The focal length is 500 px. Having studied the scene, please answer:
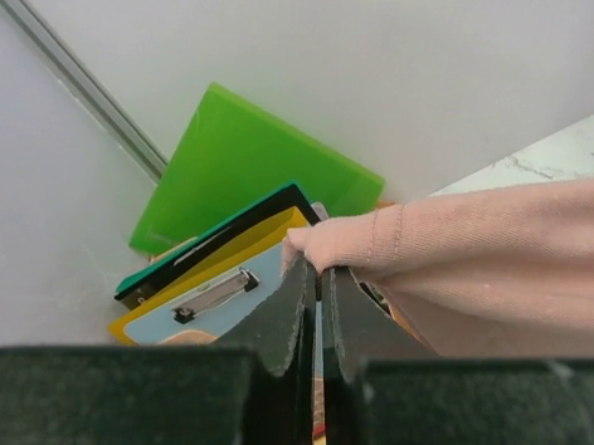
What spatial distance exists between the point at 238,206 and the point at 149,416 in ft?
2.248

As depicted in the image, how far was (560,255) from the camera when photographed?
143 mm

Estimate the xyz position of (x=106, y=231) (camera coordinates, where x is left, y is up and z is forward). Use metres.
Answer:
(0.240, -0.011, 0.638)

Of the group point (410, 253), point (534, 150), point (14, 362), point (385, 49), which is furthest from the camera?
point (534, 150)

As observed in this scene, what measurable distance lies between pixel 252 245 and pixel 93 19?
41.8 cm

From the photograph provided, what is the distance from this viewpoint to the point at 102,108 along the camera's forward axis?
73.1 centimetres

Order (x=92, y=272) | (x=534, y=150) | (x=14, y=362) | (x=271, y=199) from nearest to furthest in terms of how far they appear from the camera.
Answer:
(x=14, y=362), (x=271, y=199), (x=92, y=272), (x=534, y=150)

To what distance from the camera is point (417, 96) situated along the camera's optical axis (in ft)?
2.534

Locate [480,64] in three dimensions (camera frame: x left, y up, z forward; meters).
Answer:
(-0.288, 0.249, 0.748)

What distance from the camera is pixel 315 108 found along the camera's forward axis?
773 mm

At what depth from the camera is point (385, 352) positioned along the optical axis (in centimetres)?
7.4

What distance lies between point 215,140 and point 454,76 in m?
0.388

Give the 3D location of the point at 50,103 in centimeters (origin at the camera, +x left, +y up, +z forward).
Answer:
(32.1, 15.6, 65.2)

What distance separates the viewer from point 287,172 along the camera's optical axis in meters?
0.725

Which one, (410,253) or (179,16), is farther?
(179,16)

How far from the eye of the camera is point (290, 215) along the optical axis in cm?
49.8

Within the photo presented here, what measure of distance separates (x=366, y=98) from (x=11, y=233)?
517 mm

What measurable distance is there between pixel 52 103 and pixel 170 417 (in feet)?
2.349

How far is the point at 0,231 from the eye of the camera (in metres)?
0.489

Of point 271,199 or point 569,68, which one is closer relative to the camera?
point 271,199

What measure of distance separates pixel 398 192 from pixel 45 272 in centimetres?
58.5

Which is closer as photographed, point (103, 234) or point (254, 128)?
point (103, 234)

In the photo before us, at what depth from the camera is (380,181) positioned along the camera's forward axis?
2.576 ft
